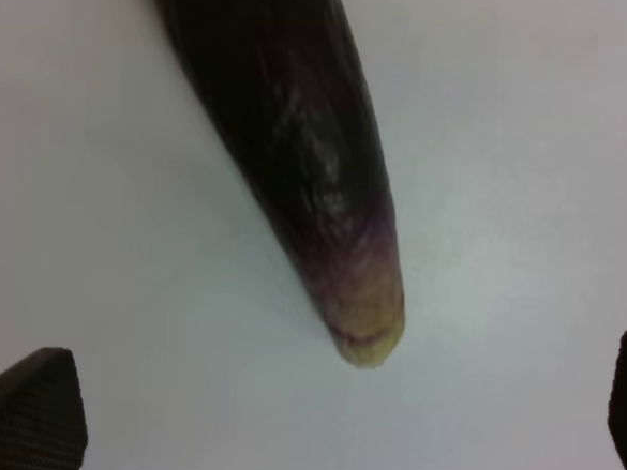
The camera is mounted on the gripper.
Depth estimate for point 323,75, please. 15.5 centimeters.
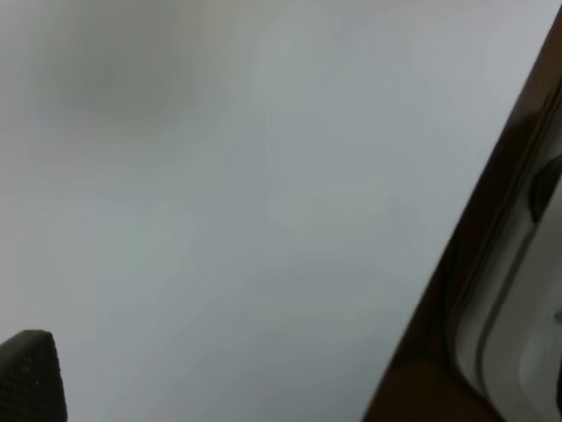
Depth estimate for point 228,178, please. 37.9 centimeters.
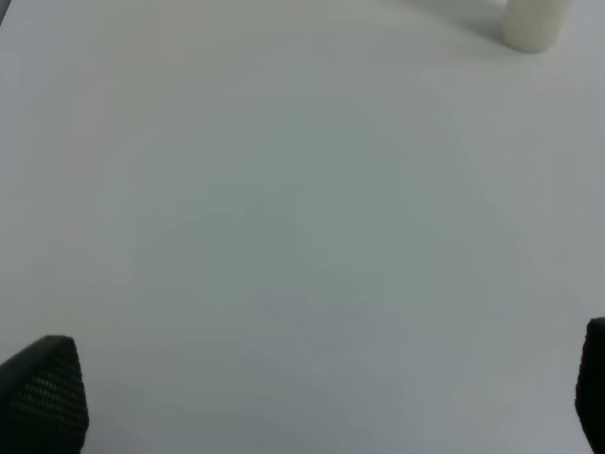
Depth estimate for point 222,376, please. 36.4 centimeters.
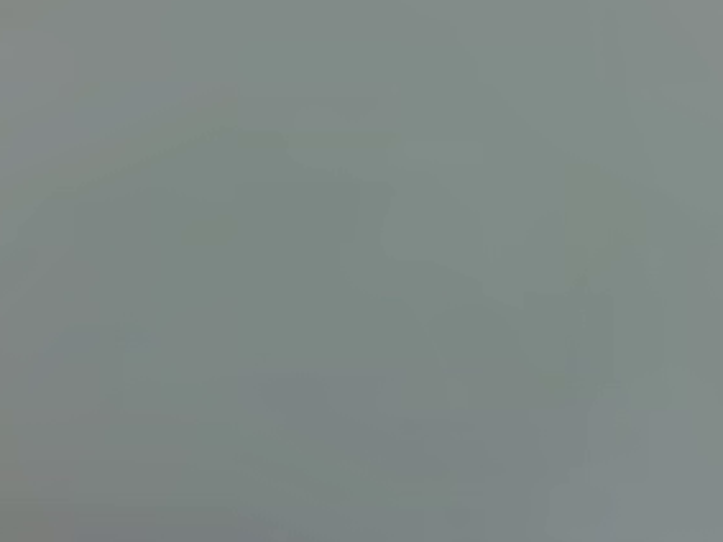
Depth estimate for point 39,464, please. 38.3 centimeters.
